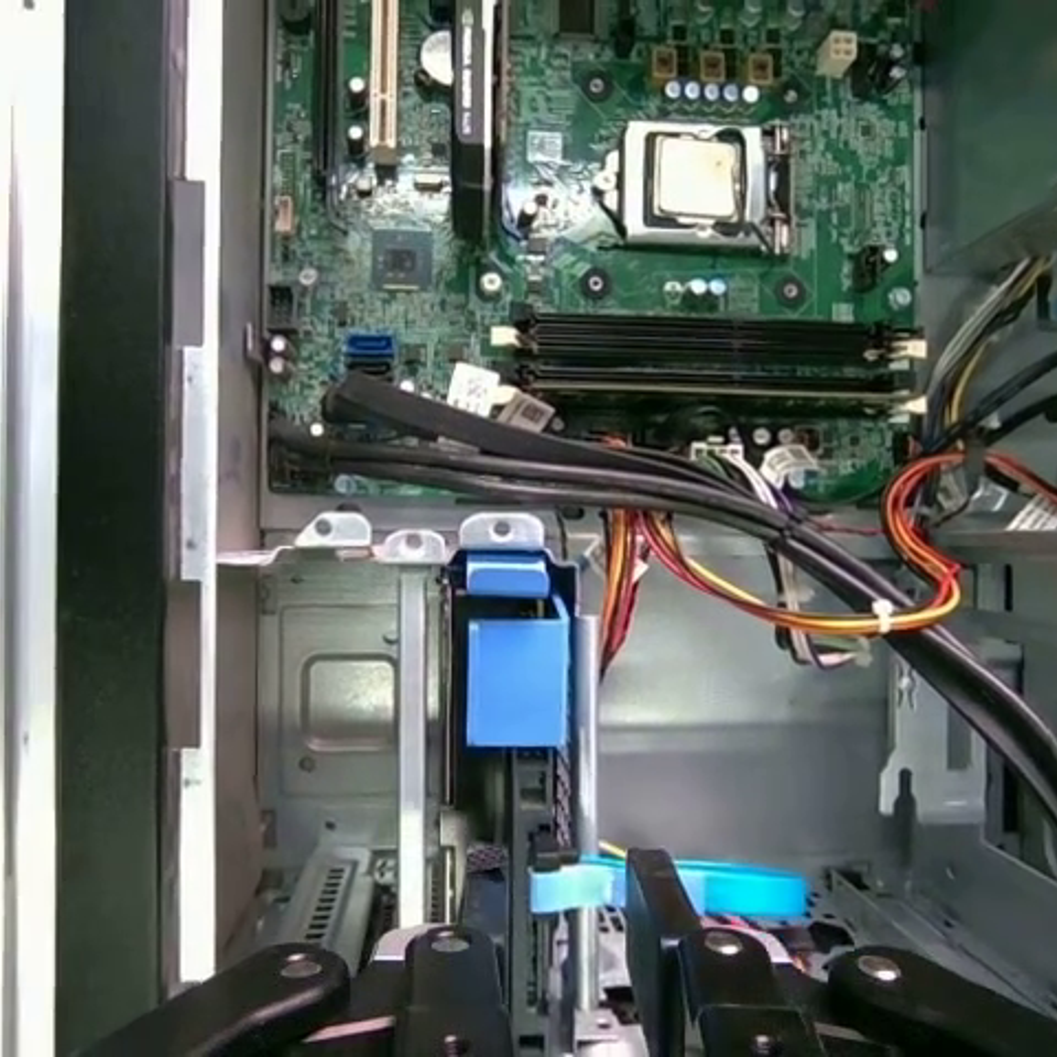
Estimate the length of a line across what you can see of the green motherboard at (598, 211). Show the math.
Actual span ≈ 24.7 cm
Edge pixels: (269, 211), (917, 211)
Span in the image = 917 − 269 = 648 px
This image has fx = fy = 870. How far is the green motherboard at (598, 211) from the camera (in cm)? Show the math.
Distance from the camera = focal length × actual span ÷ span in the image = 870 × 24.7 ÷ 648 = 33.2 cm
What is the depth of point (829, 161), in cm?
33.4
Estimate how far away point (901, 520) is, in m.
0.302
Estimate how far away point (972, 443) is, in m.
0.299
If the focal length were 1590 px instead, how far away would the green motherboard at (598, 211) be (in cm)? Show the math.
Distance from the camera = focal length × actual span ÷ span in the image = 1590 × 24.7 ÷ 648 = 60.6 cm
